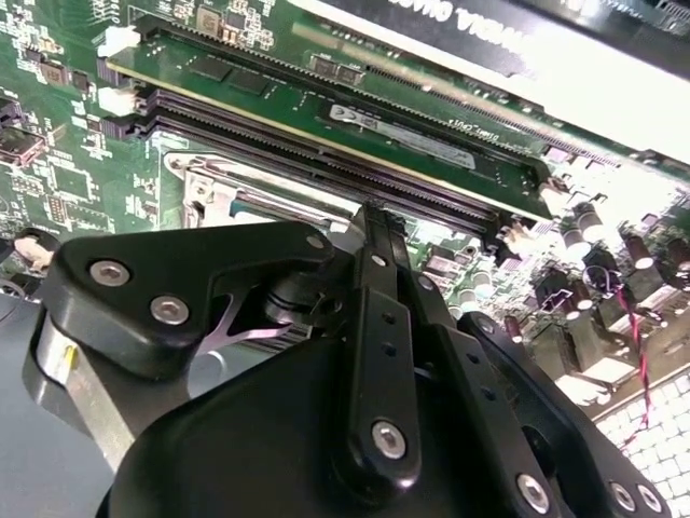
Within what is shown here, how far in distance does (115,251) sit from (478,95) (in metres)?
0.068

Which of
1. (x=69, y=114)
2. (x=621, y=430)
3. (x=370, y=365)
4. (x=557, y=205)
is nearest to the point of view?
(x=370, y=365)

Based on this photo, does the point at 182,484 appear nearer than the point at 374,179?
Yes

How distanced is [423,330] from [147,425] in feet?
0.205

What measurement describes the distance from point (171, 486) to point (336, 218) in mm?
131

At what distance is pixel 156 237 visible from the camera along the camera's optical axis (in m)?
0.085

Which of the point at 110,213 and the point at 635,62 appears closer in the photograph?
the point at 635,62

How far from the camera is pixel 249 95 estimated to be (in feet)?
0.399

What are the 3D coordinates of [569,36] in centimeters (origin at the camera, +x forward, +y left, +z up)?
(6.2, -3.3, 3.2)

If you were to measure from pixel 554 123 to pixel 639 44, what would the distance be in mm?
15

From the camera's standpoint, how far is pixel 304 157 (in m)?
0.161

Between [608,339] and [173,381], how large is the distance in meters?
0.181

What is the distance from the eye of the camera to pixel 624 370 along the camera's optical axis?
179mm

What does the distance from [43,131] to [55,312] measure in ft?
0.440

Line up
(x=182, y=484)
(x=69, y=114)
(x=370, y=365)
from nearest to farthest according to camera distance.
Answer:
(x=182, y=484)
(x=370, y=365)
(x=69, y=114)

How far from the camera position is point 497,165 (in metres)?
0.140

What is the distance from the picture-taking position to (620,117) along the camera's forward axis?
0.222ft

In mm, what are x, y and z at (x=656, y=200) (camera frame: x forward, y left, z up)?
(155, -115, 21)

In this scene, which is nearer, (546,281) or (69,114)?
(69,114)

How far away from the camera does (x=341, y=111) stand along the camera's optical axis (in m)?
0.129

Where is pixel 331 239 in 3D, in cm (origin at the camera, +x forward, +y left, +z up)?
(12.7, 0.3, 0.5)

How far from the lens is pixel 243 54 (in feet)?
0.439

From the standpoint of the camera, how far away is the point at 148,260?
3.09 inches
